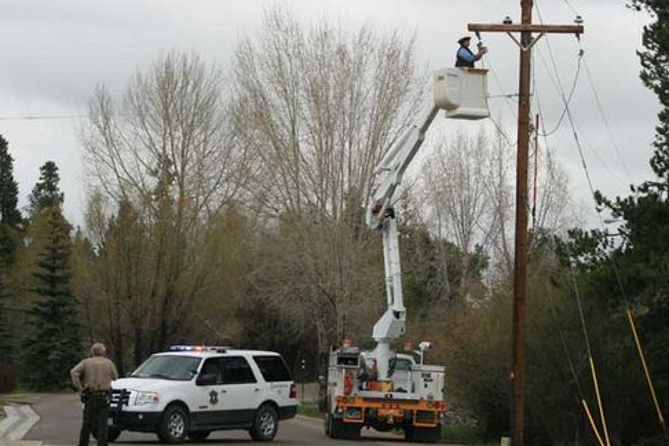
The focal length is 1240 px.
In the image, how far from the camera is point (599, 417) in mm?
31789

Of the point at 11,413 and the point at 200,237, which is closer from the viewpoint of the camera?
the point at 11,413

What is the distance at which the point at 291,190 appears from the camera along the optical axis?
152ft

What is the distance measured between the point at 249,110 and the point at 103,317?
22910mm

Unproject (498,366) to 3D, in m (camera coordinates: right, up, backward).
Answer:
(4.49, -3.93, -33.81)

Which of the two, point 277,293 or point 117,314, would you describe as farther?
point 117,314

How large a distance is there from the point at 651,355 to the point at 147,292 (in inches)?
1449

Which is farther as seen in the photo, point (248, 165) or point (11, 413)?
point (248, 165)

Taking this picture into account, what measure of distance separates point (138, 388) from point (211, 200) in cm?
3599

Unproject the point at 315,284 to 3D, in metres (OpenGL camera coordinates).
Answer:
(-0.70, -2.31, -46.80)

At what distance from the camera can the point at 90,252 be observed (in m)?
66.3

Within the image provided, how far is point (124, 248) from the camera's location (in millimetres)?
63724

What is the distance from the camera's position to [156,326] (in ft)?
211

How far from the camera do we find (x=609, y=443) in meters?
29.1

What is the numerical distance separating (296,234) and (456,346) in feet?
40.0

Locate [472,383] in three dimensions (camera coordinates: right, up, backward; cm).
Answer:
(384, -445, -3439)

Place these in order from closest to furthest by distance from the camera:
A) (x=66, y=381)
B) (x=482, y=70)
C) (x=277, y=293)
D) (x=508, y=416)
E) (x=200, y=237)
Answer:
(x=482, y=70), (x=508, y=416), (x=277, y=293), (x=200, y=237), (x=66, y=381)

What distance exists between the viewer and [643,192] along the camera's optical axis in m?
32.1

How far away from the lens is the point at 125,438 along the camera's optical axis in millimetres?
28015

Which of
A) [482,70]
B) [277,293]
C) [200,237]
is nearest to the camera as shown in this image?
[482,70]

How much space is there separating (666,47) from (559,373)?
8.98 meters

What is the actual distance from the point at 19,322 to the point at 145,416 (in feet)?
185

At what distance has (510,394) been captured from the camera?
109ft
